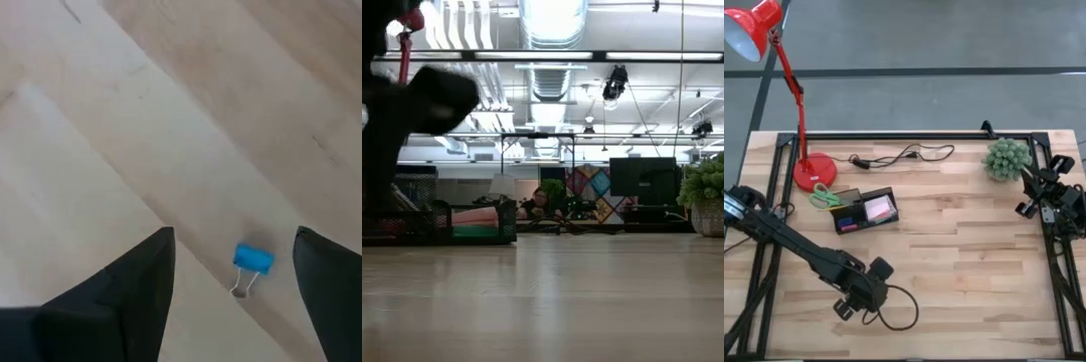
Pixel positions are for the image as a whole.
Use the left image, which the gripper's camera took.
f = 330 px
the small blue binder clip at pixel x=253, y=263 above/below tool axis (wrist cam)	2 cm down
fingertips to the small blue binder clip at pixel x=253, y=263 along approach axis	2 cm
